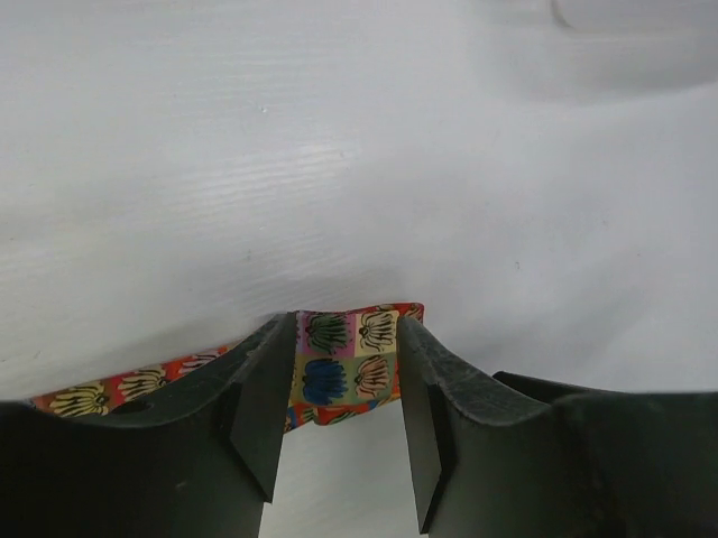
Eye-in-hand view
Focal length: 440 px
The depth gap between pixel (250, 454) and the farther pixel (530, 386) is 5 in.
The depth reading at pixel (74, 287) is 7 in.
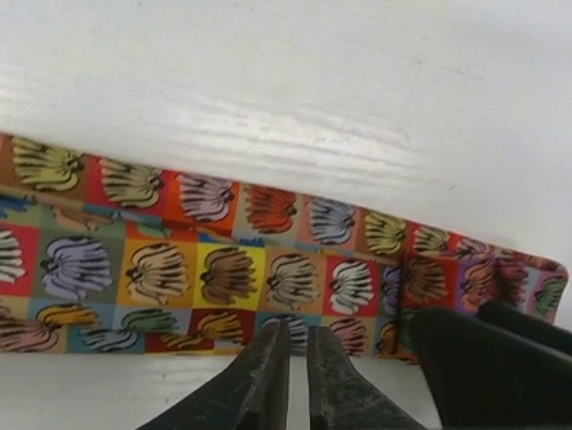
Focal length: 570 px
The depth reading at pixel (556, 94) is 10 in.
